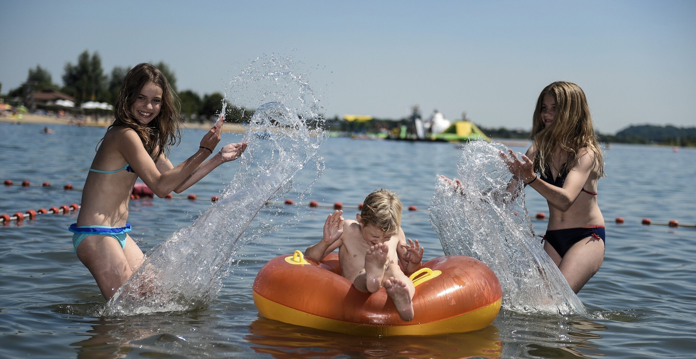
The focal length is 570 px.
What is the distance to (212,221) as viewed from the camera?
432cm

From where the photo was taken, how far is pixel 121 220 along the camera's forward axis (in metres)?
4.01

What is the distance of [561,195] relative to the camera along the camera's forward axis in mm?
4188

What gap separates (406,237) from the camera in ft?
25.9

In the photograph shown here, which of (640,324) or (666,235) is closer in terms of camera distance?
(640,324)

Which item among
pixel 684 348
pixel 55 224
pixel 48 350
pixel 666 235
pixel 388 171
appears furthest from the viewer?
pixel 388 171

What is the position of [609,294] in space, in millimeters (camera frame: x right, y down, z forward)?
(2552, 1127, 5527)

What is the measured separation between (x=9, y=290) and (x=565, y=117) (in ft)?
15.5

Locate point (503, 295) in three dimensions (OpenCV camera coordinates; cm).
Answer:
(130, 97, 474)

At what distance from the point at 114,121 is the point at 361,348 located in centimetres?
236

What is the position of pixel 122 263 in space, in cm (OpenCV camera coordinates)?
(-157, 58, 394)

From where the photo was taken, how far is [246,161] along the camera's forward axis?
484cm

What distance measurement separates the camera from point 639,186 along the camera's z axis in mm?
17453

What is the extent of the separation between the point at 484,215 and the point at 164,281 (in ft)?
8.65

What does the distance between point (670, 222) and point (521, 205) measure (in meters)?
6.50

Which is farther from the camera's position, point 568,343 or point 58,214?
point 58,214

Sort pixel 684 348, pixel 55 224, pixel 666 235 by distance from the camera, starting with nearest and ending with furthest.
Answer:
pixel 684 348 < pixel 55 224 < pixel 666 235

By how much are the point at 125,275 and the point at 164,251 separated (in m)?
0.31

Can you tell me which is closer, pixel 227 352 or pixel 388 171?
pixel 227 352

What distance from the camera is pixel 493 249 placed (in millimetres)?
4824

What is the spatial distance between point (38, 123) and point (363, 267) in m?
55.4

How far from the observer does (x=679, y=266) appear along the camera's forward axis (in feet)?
22.3

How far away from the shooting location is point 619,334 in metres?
4.22
